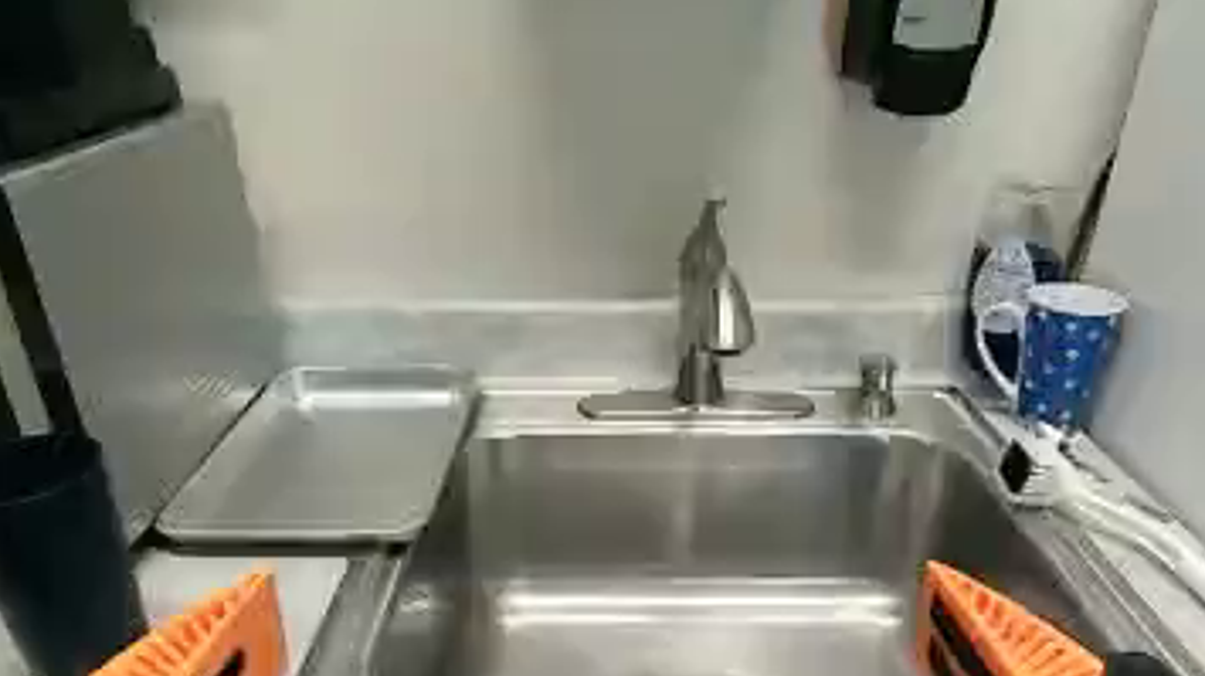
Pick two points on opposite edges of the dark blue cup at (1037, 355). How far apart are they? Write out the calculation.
Physical size ≈ 12.7 cm
Endpoints: (1016, 408), (1067, 282)
Size in pixels = √((1067 − 1016)² + (408 − 282)²) = 136 px
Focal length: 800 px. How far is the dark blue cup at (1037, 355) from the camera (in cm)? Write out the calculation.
Depth = focal length × physical size ÷ size in pixels = 800 × 12.7 ÷ 136 = 74.7 cm
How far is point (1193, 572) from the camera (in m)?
0.59
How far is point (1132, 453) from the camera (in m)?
0.73
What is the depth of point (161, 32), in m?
0.77
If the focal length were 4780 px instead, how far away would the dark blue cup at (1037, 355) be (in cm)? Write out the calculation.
Depth = focal length × physical size ÷ size in pixels = 4780 × 12.7 ÷ 136 = 446.4 cm
